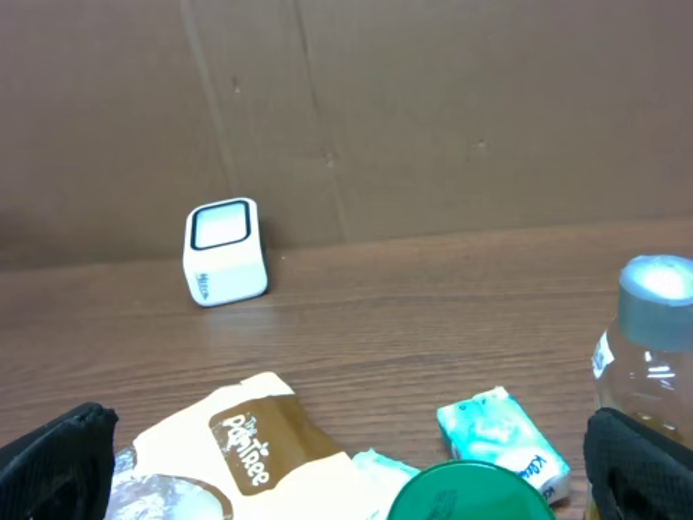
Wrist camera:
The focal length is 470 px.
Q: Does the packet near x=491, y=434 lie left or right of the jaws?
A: right
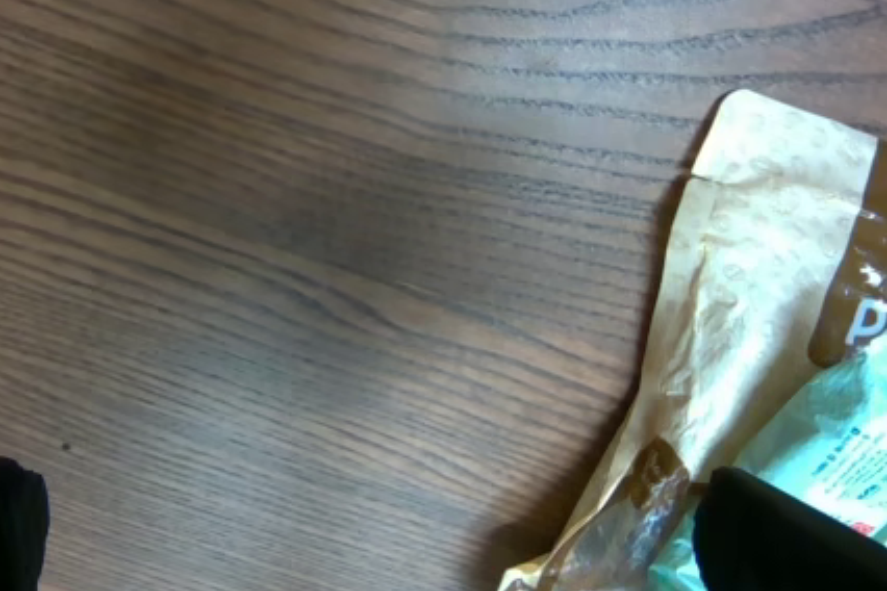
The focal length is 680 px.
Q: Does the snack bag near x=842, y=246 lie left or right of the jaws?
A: right
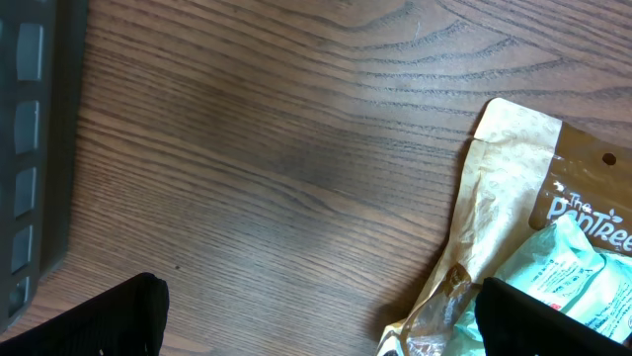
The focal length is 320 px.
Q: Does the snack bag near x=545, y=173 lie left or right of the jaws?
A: right
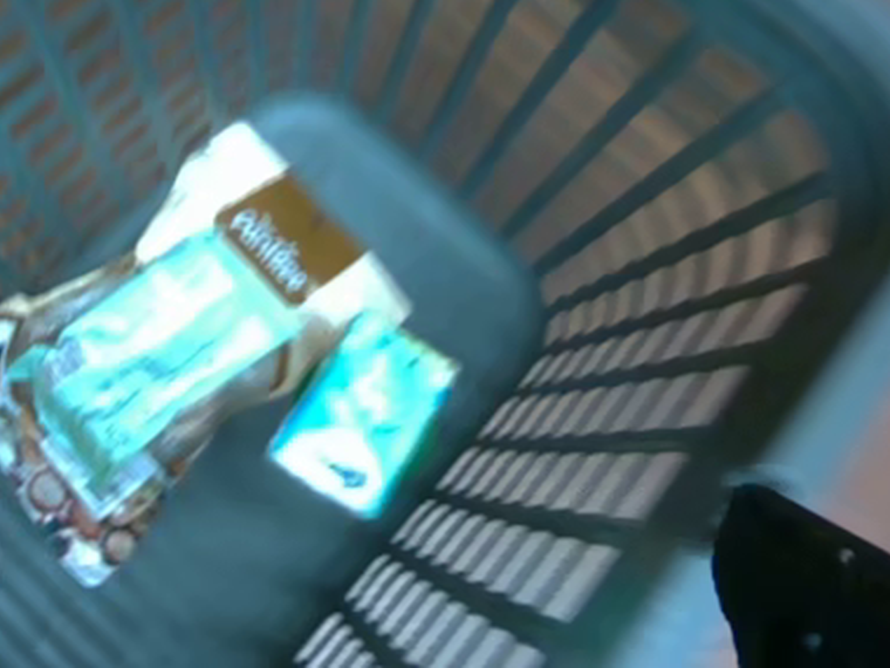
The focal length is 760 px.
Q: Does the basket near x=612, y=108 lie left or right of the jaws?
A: right
